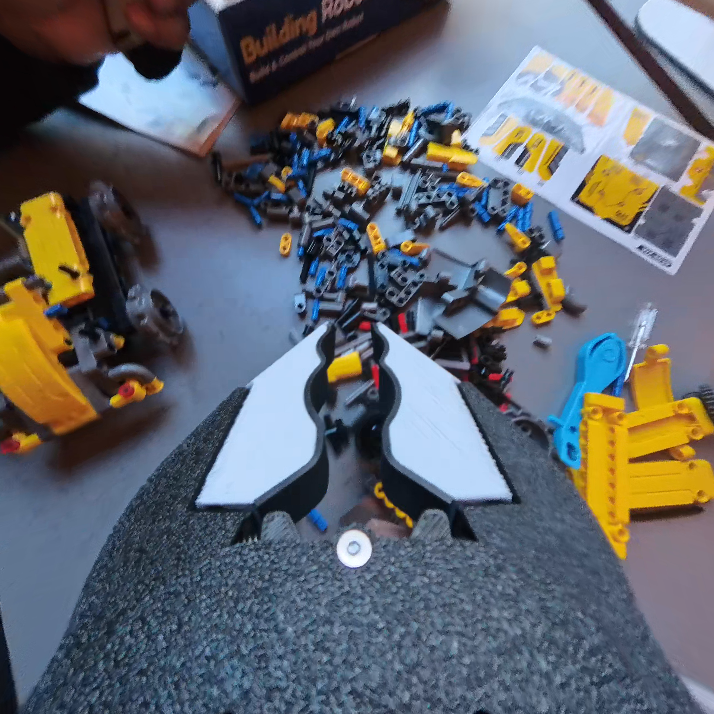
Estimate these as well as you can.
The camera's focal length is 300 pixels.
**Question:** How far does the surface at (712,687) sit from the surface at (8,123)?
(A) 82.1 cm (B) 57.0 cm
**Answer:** (B)

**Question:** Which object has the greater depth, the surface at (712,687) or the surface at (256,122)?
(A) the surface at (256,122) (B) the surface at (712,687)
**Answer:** (A)

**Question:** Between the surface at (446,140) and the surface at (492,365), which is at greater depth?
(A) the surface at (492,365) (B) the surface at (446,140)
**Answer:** (B)

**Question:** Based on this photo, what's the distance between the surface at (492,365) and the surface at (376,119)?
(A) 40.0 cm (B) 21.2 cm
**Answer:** (B)

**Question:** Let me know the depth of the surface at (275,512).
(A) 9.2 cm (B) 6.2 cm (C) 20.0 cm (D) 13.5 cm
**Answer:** (B)

